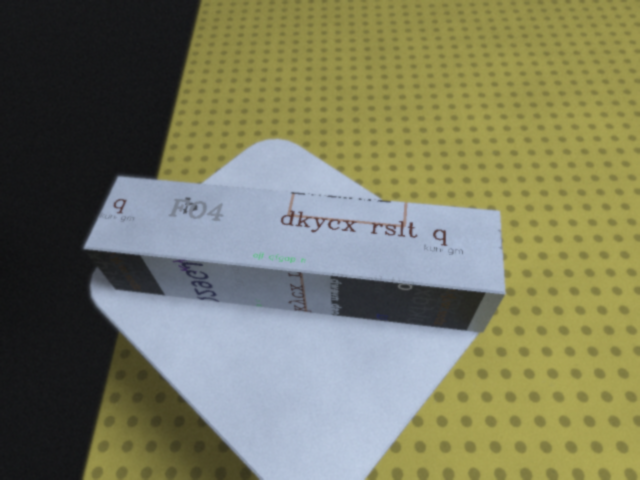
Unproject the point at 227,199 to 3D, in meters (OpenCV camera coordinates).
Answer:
(-0.042, -0.018, 0.227)

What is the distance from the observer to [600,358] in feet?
1.174

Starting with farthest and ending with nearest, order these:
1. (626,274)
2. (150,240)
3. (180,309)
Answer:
(626,274) → (180,309) → (150,240)

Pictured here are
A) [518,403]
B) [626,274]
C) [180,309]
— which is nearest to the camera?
[180,309]

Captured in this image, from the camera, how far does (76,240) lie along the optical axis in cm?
120.7

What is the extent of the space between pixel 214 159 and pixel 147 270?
0.889ft

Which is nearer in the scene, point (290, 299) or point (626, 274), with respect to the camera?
point (290, 299)

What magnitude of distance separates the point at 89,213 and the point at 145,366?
1004 mm

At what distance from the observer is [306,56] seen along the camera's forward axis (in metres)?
0.561

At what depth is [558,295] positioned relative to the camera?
38.6 cm

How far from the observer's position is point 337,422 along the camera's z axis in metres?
0.209

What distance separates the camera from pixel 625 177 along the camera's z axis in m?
0.449

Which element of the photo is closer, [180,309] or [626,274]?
[180,309]

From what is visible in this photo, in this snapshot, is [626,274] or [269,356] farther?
[626,274]

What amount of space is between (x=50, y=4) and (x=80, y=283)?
1209 millimetres

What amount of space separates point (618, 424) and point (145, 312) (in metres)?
0.308

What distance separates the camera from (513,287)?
392mm

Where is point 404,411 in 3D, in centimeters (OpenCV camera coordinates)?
(3.5, 7.2, 21.0)

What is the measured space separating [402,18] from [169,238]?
1.600ft

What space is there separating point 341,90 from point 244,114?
0.343 ft

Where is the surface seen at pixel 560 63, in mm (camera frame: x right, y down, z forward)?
(258, -189, 539)

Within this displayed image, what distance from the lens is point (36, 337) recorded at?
1.069 metres

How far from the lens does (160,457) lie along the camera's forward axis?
331 millimetres
